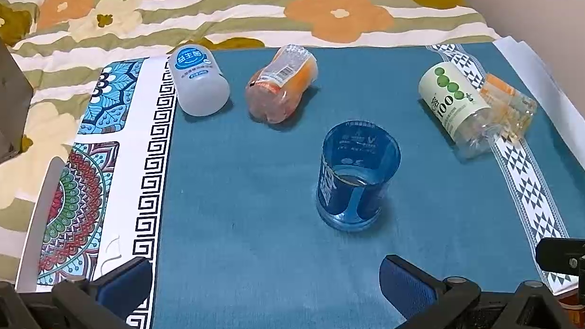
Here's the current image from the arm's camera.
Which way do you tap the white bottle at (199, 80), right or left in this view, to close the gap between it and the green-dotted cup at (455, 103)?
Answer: right
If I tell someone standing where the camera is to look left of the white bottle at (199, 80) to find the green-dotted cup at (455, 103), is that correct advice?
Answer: no
